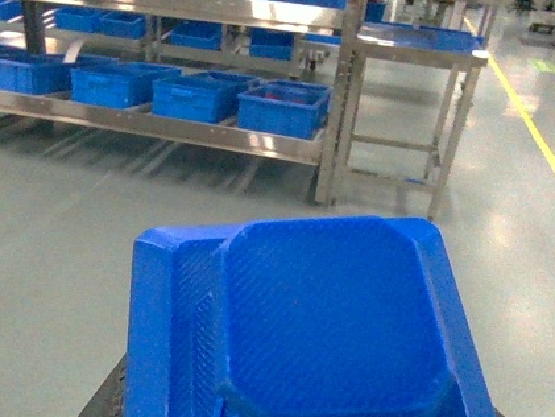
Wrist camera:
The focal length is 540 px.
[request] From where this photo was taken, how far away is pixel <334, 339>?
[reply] approx. 2.5 in
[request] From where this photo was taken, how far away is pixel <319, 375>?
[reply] approx. 2.4 in
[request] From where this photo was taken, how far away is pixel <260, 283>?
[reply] approx. 2.5 in
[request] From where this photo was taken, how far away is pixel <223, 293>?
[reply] approx. 2.5 in
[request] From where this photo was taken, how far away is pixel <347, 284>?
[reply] approx. 2.6 in
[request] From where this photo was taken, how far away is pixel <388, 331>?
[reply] approx. 2.5 in
